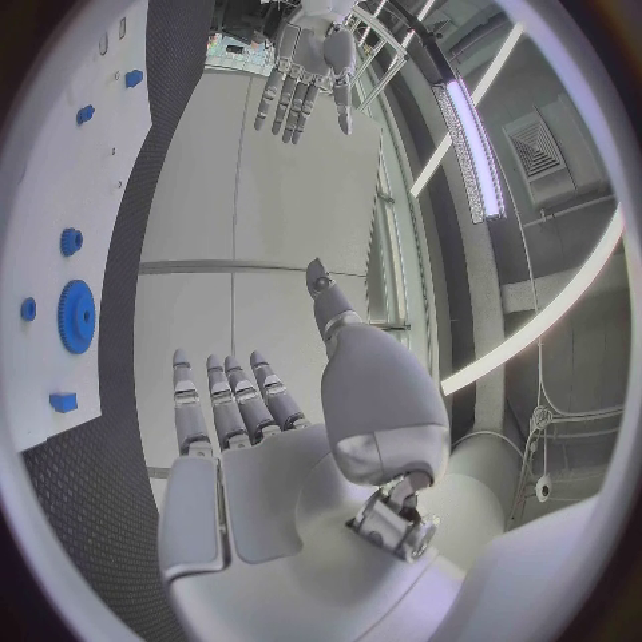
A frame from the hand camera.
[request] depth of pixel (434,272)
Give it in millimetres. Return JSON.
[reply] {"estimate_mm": 1667}
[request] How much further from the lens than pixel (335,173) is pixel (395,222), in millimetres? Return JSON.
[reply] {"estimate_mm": 1076}
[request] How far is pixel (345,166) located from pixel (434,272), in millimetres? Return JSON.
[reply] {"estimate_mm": 1351}
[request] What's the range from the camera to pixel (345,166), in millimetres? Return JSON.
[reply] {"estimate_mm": 947}
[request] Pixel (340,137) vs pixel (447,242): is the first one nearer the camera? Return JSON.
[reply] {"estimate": true}
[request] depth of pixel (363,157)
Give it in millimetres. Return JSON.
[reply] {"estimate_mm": 971}
